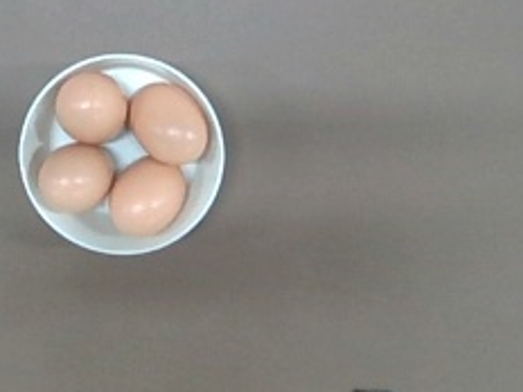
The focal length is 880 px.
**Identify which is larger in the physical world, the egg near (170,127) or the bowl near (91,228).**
the bowl

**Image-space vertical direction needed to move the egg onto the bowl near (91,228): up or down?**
down

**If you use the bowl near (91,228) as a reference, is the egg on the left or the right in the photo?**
right

